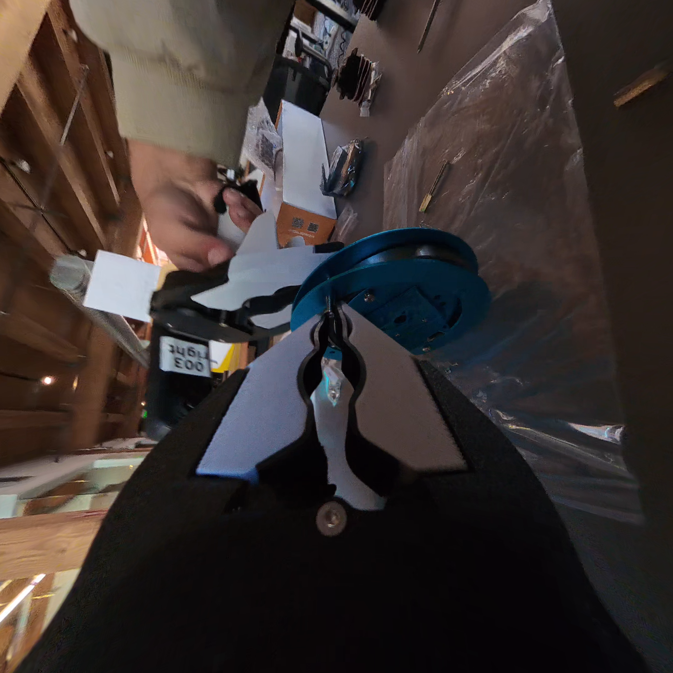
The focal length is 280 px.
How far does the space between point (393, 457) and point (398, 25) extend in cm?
48.8

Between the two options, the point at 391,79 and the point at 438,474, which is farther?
the point at 391,79

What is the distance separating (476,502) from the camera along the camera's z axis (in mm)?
58

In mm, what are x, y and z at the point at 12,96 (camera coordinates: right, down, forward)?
(-3680, -2725, 3203)

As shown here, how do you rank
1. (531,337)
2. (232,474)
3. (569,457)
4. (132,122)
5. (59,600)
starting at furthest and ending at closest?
(59,600), (132,122), (531,337), (569,457), (232,474)

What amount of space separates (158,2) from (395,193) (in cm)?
21.6

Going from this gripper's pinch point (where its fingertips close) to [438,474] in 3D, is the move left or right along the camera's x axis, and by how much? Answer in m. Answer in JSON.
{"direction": "right", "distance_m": 0.023}

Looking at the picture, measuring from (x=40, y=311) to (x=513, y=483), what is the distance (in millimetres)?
6328

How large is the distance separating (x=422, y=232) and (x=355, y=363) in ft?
0.230

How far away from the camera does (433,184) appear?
0.783 ft

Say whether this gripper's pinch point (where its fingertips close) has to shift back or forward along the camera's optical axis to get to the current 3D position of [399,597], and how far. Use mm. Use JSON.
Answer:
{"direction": "back", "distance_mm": 110}

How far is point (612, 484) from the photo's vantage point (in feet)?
0.389

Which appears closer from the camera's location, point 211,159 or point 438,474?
point 438,474

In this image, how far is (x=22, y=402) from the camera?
4214mm

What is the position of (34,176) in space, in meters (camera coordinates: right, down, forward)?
(-4.303, -2.285, 4.023)

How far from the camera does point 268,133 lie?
1.745 feet

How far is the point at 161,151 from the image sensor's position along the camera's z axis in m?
0.197

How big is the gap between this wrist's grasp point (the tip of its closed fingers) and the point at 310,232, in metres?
0.324

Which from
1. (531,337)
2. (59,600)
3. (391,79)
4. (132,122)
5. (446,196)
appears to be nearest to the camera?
(531,337)

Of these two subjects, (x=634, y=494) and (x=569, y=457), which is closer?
(x=634, y=494)

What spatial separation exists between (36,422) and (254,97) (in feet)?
20.608

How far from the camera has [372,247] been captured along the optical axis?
13.1 cm

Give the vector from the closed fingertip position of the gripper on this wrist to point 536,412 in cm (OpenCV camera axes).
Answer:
(10.5, 5.4, -0.4)

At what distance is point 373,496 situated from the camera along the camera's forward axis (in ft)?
0.877

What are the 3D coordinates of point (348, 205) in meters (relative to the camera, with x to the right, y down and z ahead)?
(0.017, -0.185, 0.400)

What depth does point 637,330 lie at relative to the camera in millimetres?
118

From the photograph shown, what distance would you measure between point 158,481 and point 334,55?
411.1 cm
